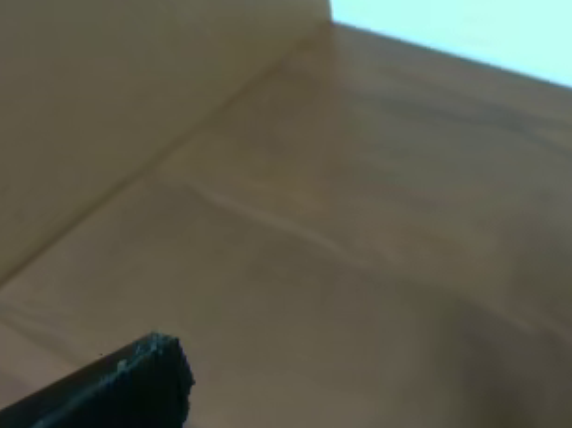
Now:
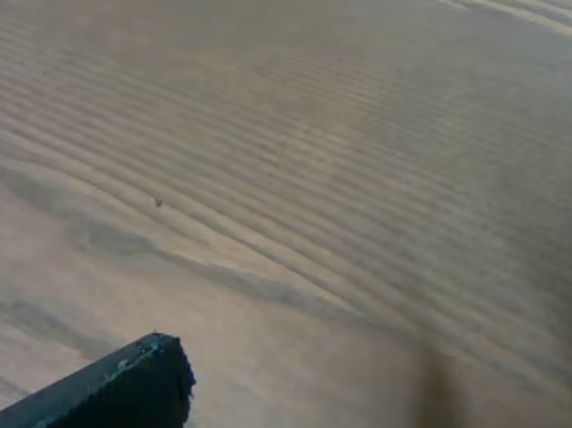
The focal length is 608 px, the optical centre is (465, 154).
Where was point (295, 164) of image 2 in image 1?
[354, 420]
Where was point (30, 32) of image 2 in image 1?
[167, 299]
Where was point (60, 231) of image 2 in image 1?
out of view
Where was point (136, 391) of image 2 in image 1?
on the gripper
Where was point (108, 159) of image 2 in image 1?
[235, 411]
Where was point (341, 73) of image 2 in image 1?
[380, 349]
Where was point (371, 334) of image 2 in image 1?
out of view
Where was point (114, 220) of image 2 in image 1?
out of view
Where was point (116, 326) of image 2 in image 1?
out of view
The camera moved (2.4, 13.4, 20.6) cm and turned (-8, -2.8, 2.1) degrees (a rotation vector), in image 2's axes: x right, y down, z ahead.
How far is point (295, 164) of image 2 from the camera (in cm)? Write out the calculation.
Same point in image 1: (354, 420)
Lens distortion: small
Corrected for the turn = (354, 420) rotated by (8, 2.8, -2.1) degrees = (397, 326)
Disparity in y = 326 - 164 = 162 px
Pixels from centre = 326 - 154 = 172 px
Depth = (focal length * move down - pixels from centre * move ahead) / disparity = (608 * 13.4 - 172 * 20.6) / 162 = (8147.2 - 3543.2) / 162 = 4604 / 162 = 28.4 cm
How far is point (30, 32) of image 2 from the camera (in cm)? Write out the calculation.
Same point in image 1: (167, 299)
Lens distortion: too large to triangulate
Depth by eye: about 35.5 cm
